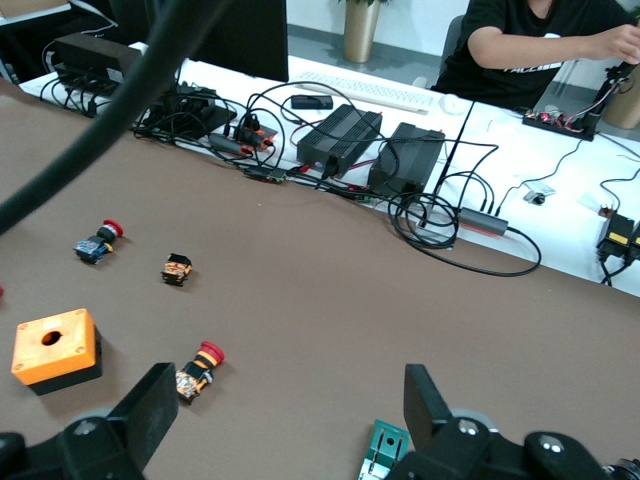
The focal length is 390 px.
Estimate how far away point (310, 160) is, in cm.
89.2
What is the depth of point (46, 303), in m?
0.589
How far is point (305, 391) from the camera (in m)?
0.523
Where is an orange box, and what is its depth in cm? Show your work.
Location: (56, 349)
Endpoints: (46, 317), (63, 386)
Apparent size = sqrt((63 - 46)^2 + (386 - 317)^2) = 71 px
Actual size ≈ 9.1 cm
Distance = focal length * actual size / apparent size = 390 * 9.1 / 71 = 50.0 cm
